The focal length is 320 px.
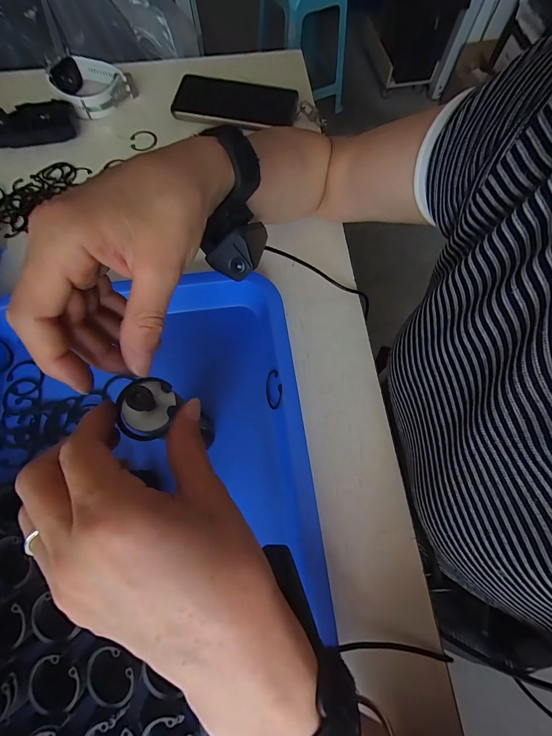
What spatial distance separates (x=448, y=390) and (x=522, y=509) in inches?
3.28

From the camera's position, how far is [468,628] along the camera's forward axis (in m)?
0.317

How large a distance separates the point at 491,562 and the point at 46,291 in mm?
274

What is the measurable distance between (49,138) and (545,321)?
1.824 feet

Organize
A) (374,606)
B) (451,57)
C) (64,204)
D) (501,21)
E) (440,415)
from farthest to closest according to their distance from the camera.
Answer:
1. (451,57)
2. (501,21)
3. (374,606)
4. (440,415)
5. (64,204)

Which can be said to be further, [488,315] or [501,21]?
[501,21]

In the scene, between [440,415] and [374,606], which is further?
[374,606]

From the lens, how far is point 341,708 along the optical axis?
0.430 feet

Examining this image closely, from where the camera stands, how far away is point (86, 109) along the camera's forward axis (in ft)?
1.410

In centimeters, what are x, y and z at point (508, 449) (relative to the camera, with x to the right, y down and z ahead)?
(13.1, 4.6, 18.1)

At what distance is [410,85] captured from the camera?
4.949ft

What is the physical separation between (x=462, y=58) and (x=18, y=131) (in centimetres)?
168.0

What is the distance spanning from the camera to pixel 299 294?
0.354m

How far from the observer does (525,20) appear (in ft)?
3.851

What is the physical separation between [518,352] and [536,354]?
0.013 m

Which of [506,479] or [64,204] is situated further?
[506,479]

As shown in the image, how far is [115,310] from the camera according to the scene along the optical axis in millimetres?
198

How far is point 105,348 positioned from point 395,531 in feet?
0.873

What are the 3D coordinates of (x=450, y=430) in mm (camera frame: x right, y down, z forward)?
(122, 44, 224)

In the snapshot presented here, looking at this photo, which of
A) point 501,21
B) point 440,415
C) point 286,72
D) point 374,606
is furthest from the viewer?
point 501,21

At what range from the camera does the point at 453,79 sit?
140.7 cm

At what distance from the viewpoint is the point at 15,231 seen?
37.6 cm

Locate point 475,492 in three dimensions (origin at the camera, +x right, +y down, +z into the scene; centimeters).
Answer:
(12.4, 7.7, 20.0)
